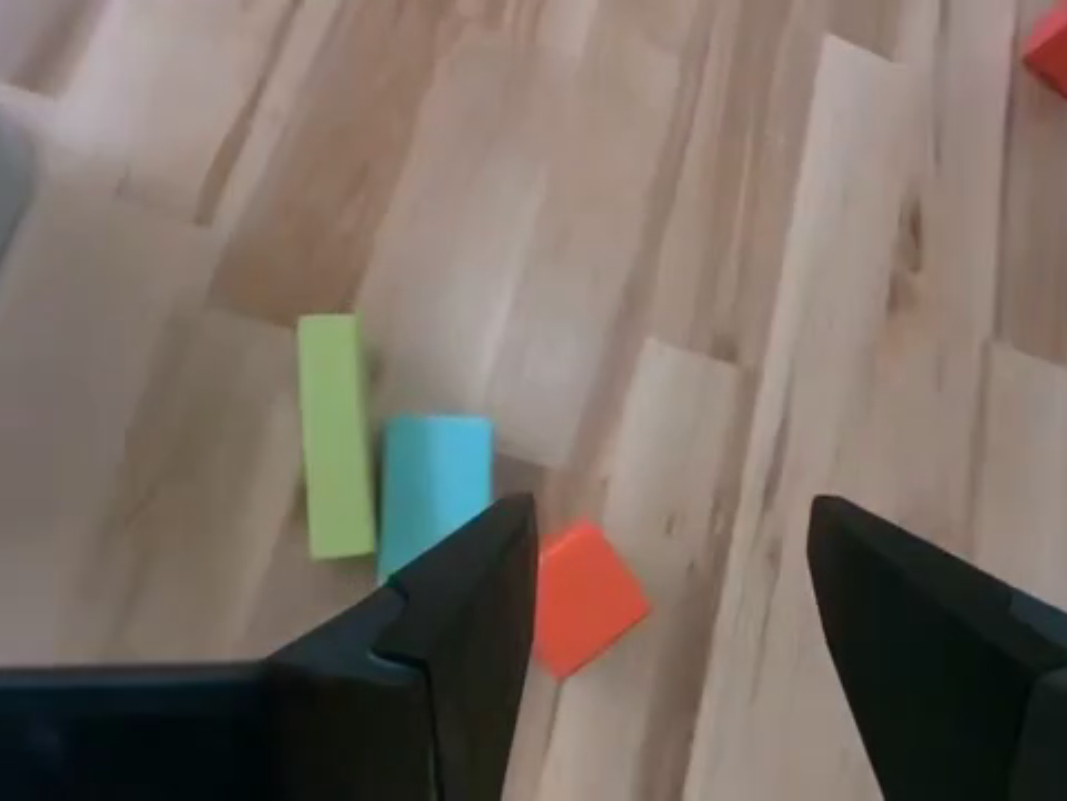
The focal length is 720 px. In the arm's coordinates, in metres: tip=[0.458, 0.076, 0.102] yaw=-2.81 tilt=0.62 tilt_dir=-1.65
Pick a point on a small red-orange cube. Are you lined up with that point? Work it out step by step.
Small red-orange cube: pixel (585, 599)
Spot straight below the gripper: (577, 546)
Offset right in the image ≈ 0.003 m
Offset up in the image ≈ -0.014 m
Image right, in the arm's axes = (cos(yaw), sin(yaw)) = (cos(-2.81), sin(-2.81)) = (-0.946, -0.326)
Image up, in the arm's axes = (-sin(yaw), cos(yaw)) = (0.326, -0.946)
Move = offset right × image right + offset up × image up = 0.003 × (-0.946, -0.326) + (-0.014) × (0.326, -0.946) = (-0.007, 0.012) m
New position = tip + move = (0.458, 0.076) + (-0.007, 0.012) = (0.451, 0.088) m
Length of the move = √((-0.007)² + 0.012²) = 0.014 m
Lined up (within 0.02 m)? 0.014 < 0.02, so yes
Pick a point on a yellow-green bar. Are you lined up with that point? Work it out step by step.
Yellow-green bar: pixel (330, 463)
Spot straight below the gripper: (577, 546)
Offset right in the image ≈ -0.063 m
Offset up in the image ≈ 0.020 m
Image right, in the arm's axes = (cos(yaw), sin(yaw)) = (cos(-2.81), sin(-2.81)) = (-0.946, -0.326)
Image up, in the arm's axes = (-sin(yaw), cos(yaw)) = (0.326, -0.946)
Move = offset right × image right + offset up × image up = -0.063 × (-0.946, -0.326) + 0.020 × (0.326, -0.946) = (0.066, 0.002) m
New position = tip + move = (0.458, 0.076) + (0.066, 0.002) = (0.524, 0.078) m
Length of the move = √(0.066² + 0.002²) = 0.066 m
Lined up (within 0.02 m)? 0.066 ≥ 0.02, so no
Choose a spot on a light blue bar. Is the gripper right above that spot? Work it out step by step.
Light blue bar: pixel (434, 495)
Spot straight below the gripper: (577, 546)
Offset right in the image ≈ -0.037 m
Offset up in the image ≈ 0.014 m
Image right, in the arm's axes = (cos(yaw), sin(yaw)) = (cos(-2.81), sin(-2.81)) = (-0.946, -0.326)
Image up, in the arm's axes = (-sin(yaw), cos(yaw)) = (0.326, -0.946)
Move = offset right × image right + offset up × image up = -0.037 × (-0.946, -0.326) + 0.014 × (0.326, -0.946) = (0.040, -0.001) m
New position = tip + move = (0.458, 0.076) + (0.040, -0.001) = (0.498, 0.075) m
Length of the move = √(0.040² + (-0.001)²) = 0.040 m
Lined up (within 0.02 m)? 0.040 ≥ 0.02, so no
